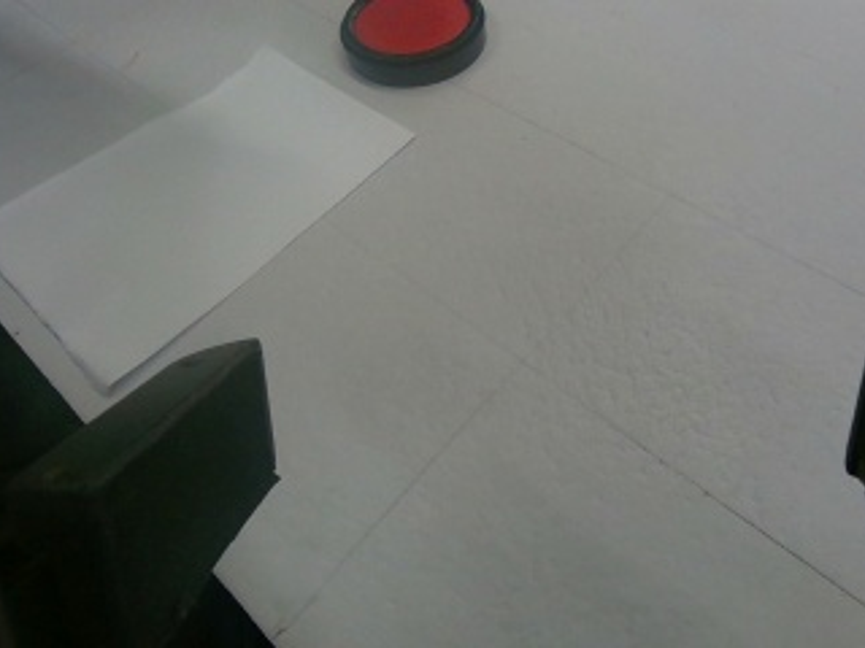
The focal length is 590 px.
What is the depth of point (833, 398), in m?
0.18
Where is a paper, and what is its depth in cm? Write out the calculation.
Pixel: (187, 203)
Opposite edges: (38, 318), (317, 75)
Apparent size = √((317 − 38)² + (318 − 75)²) = 370 px
True size ≈ 15.6 cm
Depth = focal length × true size / apparent size = 590 × 15.6 / 370 = 24.9 cm
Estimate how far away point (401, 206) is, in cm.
23.4
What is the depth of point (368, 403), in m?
0.19
